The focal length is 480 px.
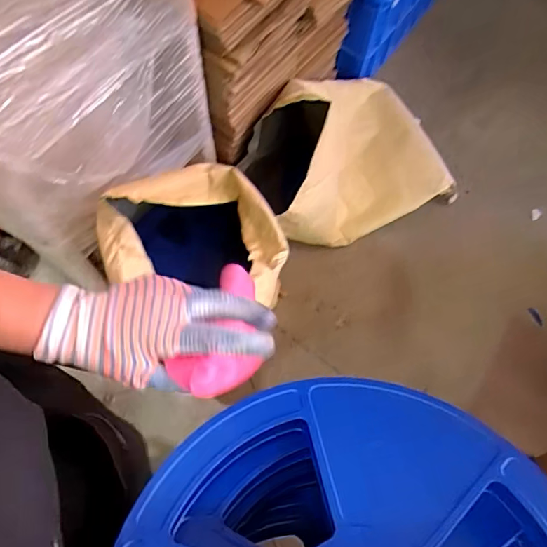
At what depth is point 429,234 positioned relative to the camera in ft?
4.38

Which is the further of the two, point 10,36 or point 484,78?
point 484,78

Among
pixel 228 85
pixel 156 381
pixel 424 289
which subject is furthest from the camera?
pixel 424 289

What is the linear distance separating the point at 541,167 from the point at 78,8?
131.2 centimetres

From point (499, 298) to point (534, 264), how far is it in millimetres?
158

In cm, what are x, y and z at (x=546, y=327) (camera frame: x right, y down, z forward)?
(77.2, 15.4, 134.8)

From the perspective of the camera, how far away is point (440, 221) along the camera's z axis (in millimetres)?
1363

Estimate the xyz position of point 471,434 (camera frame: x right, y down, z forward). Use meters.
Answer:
(0.152, 0.124, 0.367)

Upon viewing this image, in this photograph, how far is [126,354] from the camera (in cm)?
35.9

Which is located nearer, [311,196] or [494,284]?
[311,196]

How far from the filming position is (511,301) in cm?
129.7

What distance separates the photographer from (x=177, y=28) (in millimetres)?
814

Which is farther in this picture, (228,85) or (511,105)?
(511,105)

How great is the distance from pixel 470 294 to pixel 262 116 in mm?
726

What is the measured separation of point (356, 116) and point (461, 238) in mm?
462

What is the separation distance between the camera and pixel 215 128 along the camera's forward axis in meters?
1.13

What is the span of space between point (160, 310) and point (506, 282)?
3.985 ft

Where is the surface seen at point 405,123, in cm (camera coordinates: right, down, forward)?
(37.6, -42.8, 135.7)

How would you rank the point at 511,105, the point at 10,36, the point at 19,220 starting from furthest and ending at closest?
1. the point at 511,105
2. the point at 19,220
3. the point at 10,36

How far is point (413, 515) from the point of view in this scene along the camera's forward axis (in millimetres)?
333

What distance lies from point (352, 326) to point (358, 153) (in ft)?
1.64

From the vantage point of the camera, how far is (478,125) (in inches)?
57.32

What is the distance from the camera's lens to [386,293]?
132.1 centimetres
